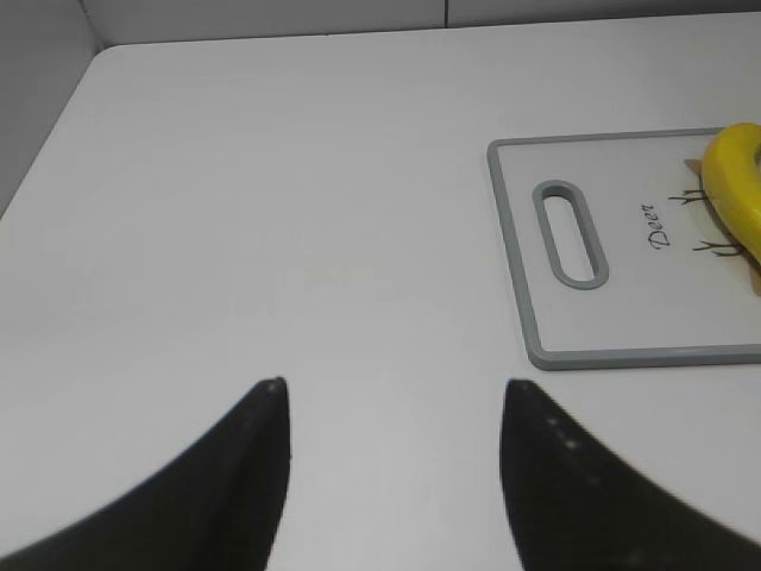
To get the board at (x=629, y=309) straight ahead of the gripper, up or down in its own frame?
down

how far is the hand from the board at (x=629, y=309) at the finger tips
322mm

